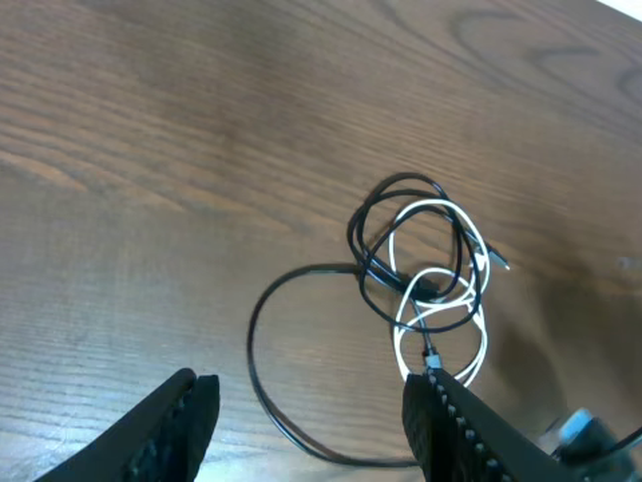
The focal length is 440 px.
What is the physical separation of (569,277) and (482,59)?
252 millimetres

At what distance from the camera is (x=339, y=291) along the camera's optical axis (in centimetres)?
38.4

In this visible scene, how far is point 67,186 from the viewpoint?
0.320m

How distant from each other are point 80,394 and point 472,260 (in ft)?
1.178

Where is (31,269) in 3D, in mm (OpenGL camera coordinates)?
(-209, -21, -308)

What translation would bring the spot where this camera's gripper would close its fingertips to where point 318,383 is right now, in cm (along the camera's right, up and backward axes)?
(0.1, -8.8, -27.6)

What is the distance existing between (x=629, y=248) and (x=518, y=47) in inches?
10.41

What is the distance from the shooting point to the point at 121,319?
0.324 meters

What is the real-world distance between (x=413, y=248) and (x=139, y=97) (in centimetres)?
27.1

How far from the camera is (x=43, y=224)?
31.3cm

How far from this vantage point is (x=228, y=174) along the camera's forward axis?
0.361m

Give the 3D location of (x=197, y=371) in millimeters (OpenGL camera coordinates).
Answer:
(-97, -103, -339)

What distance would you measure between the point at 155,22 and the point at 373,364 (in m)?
0.345

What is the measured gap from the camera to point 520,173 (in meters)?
0.463

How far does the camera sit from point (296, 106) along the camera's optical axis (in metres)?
0.386

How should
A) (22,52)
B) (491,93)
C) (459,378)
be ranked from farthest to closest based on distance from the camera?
(491,93) → (459,378) → (22,52)

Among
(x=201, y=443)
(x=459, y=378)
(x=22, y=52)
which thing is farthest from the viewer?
(x=459, y=378)

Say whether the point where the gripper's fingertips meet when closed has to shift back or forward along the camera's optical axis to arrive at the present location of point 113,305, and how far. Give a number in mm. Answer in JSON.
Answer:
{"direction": "forward", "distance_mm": 228}

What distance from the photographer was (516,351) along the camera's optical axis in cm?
44.1

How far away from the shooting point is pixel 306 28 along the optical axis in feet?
1.300

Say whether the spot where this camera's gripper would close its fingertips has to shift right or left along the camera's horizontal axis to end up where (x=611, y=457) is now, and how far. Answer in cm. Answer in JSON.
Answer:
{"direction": "right", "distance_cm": 20.9}

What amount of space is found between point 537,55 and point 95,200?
0.476 m

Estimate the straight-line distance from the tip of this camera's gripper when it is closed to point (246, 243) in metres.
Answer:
0.274

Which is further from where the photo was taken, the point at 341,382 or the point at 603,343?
the point at 603,343

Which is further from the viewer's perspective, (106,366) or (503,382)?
(503,382)

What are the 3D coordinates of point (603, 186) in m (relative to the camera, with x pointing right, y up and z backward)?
(0.326, 0.062, -0.502)
